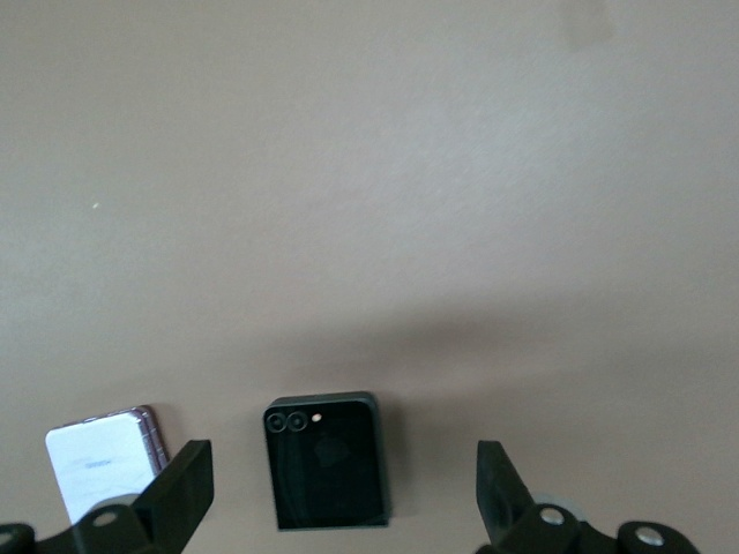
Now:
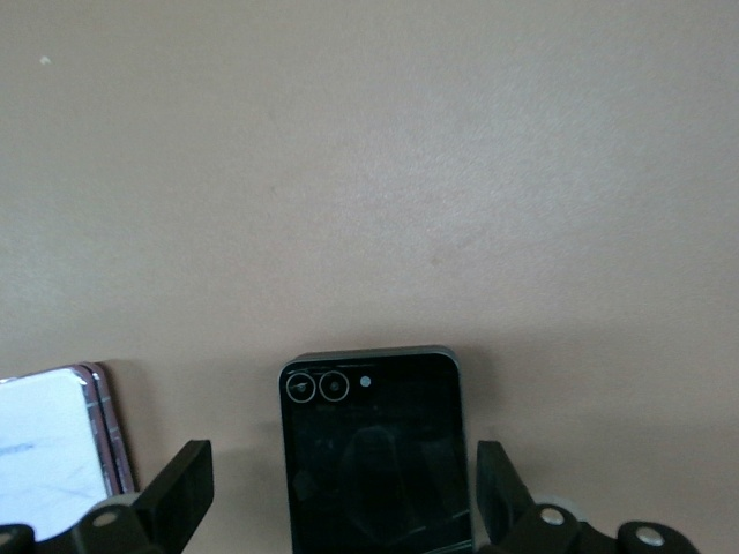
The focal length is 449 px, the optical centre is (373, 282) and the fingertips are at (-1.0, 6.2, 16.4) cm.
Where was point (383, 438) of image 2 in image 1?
[329, 453]
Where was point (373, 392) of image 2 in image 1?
[322, 424]
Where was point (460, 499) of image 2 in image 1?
[377, 490]
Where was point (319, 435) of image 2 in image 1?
[290, 452]
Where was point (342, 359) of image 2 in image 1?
[301, 404]
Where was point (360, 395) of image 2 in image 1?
[314, 426]
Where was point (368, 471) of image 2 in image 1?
[322, 474]
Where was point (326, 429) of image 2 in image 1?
[294, 448]
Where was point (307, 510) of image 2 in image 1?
[285, 500]
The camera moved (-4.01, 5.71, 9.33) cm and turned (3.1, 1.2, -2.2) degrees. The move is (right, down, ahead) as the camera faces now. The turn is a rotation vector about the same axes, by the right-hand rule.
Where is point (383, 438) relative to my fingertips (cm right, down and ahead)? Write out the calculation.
Same point in image 1: (329, 453)
Lens distortion: small
Without the rotation = (329, 453) rotated by (-3.1, -1.2, 2.2) degrees = (311, 480)
Disparity in x = 311 - 383 = -72 px
Pixels from centre = 311 - 373 = -62 px
Depth = (focal length * move right - pixels from centre * move ahead) / disparity = (449 * (-4.01) - (-62) * 9.33) / (-72) = (-1800.49 - (-578.46)) / (-72) = -1222.03 / (-72) = 17.0 cm
Right of the camera = (x - centre x) * depth / focal length = (383 - 373) * 17.0 / 449 = 0.4 cm
Down from the camera = (y - centre y) * depth / focal length = (438 - 282) * 17.0 / 449 = 5.9 cm
Offset = (right, down, depth) - fingertips = (0.4, 5.9, 17.0) - (-1.0, 6.2, 16.4) = (1.4, -0.3, 0.6) cm
Between the fingers? maybe
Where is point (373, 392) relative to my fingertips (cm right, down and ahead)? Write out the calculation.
Same point in image 1: (322, 424)
Lens distortion: small
Without the rotation = (322, 424) rotated by (-3.1, -1.2, 2.2) degrees = (305, 449)
Disparity in x = 305 - 373 = -68 px
Pixels from centre = 305 - 373 = -68 px
Depth = (focal length * move right - pixels from centre * move ahead) / disparity = (449 * (-4.01) - (-68) * 9.33) / (-68) = (-1800.49 - (-634.44)) / (-68) = -1166.05 / (-68) = 17.1 cm
Right of the camera = (x - centre x) * depth / focal length = (373 - 373) * 17.1 / 449 = 0.0 cm
Down from the camera = (y - centre y) * depth / focal length = (392 - 282) * 17.1 / 449 = 4.2 cm
Offset = (right, down, depth) - fingertips = (0.0, 4.2, 17.1) - (-1.0, 6.2, 16.4) = (1.0, -2.0, 0.7) cm
Between the fingers? no
